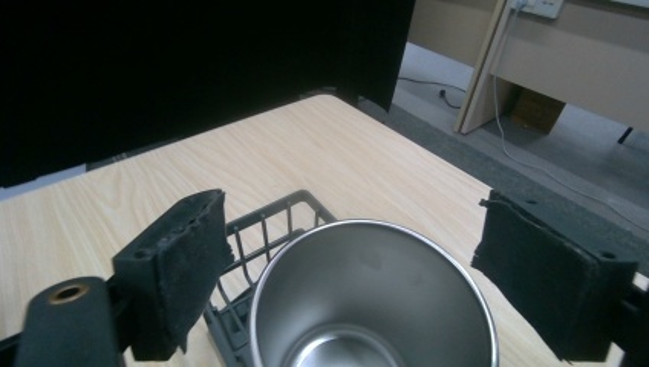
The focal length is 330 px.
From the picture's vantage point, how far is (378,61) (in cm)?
151.3

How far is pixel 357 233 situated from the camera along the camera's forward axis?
0.501ft

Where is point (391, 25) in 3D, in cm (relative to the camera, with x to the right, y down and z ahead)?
(29.0, -68.4, 143.3)

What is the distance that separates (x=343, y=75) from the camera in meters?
1.388

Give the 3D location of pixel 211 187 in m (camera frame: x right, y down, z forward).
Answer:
(-0.129, 0.005, 0.383)

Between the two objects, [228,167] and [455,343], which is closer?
[455,343]

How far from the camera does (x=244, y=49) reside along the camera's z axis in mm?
1011

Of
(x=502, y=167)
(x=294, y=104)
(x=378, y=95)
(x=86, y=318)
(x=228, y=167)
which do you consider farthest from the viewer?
(x=378, y=95)

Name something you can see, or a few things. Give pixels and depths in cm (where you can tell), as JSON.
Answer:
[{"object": "black wire basket", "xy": [276, 222]}, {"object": "shiny steel cup", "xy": [368, 306], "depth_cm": 16.9}]

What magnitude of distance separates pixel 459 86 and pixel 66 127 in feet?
6.762

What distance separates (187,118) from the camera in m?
1.045

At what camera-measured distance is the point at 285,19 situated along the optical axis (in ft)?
3.415

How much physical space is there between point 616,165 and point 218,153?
1.901m

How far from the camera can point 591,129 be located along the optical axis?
1.807 metres

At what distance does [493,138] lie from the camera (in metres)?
1.690

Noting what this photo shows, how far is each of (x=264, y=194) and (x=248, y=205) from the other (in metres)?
0.023

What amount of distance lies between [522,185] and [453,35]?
748mm

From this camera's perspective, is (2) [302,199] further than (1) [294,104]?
No
